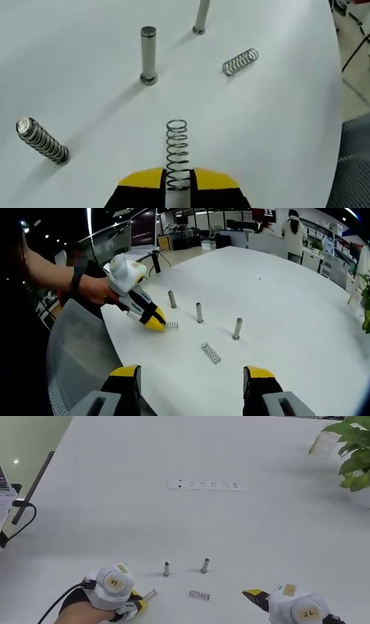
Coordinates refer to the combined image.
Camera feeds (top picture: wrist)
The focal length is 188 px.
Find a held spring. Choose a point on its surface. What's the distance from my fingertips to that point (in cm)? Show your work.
Where the fingertips would meet: at (186, 171), depth ≈ 11.6 cm
Held spring: at (177, 150), depth ≈ 14.1 cm
Ahead = object depth − fingertip depth = 14.1 − 11.6 = 2.5 cm
Right of the fingertips ≈ -0.7 cm
Down from the fingertips ≈ -0.6 cm
Straight-line distance = √(ahead² + right² + down²) = √(2.5² + (-0.7)² + (-0.6)²) = 2.7 cm
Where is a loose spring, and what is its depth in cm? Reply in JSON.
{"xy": [240, 60], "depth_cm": 20.7}
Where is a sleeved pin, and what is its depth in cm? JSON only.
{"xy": [43, 139], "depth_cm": 8.9}
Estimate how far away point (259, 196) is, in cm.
12.2
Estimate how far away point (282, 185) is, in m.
0.13
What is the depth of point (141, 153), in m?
0.14
